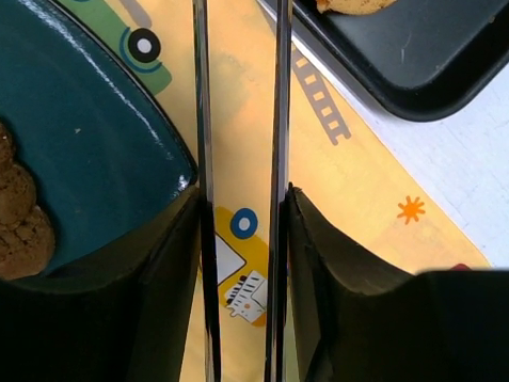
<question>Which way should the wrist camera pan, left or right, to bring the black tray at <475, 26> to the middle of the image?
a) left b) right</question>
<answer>b</answer>
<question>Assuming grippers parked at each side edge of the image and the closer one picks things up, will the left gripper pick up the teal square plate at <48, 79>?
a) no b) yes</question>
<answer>b</answer>
